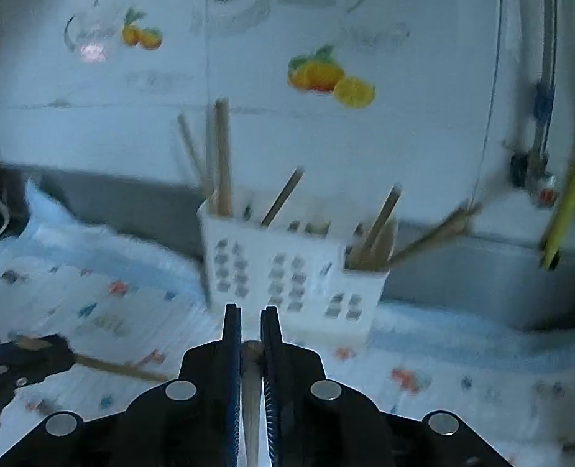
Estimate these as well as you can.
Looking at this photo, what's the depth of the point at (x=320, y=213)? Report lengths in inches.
16.1 inches
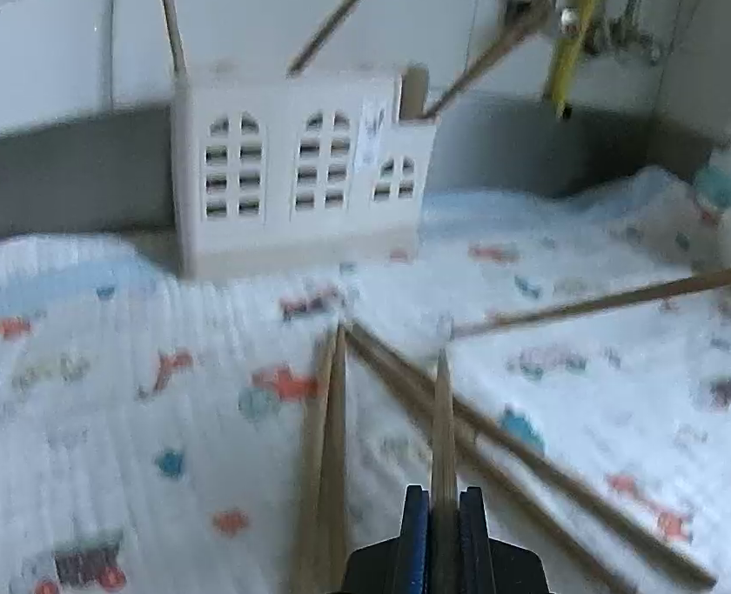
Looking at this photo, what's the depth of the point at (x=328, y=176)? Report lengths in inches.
14.4 inches
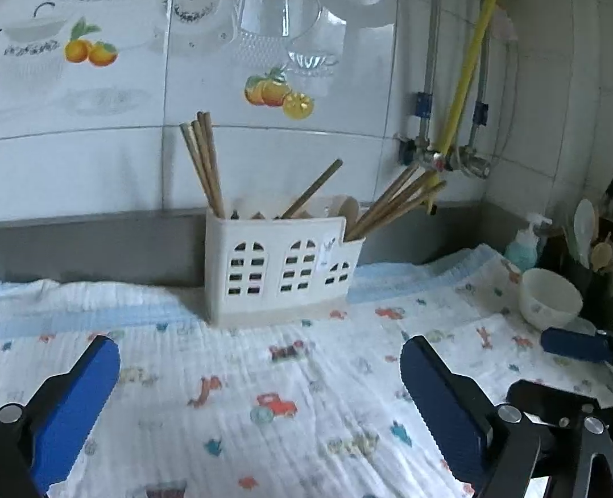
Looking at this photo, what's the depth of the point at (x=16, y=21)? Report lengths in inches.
9.0 inches
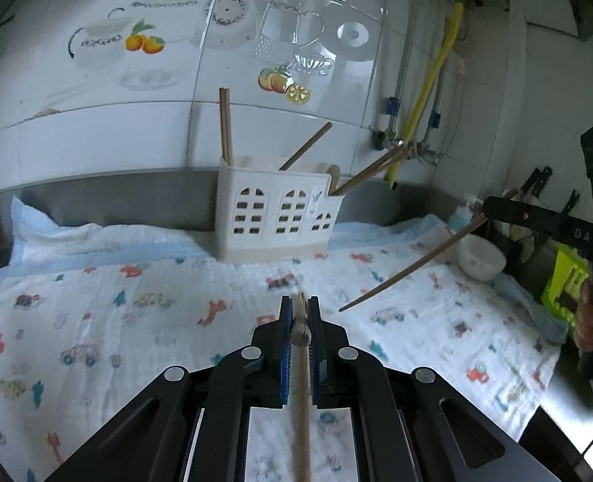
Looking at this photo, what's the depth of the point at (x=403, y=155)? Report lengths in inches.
13.0 inches
